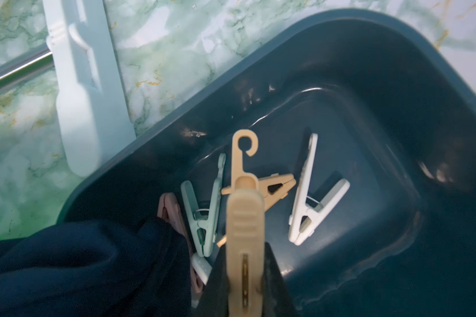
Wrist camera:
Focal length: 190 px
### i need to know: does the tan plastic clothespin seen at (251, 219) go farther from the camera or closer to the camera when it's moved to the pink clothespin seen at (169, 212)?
Farther.

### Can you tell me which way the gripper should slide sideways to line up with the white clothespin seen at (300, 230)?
Right.

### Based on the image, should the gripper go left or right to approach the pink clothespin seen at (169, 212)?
Left.

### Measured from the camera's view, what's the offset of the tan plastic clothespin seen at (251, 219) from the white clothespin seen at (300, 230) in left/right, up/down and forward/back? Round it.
Left by 4 centimetres; up by 3 centimetres; back by 8 centimetres.

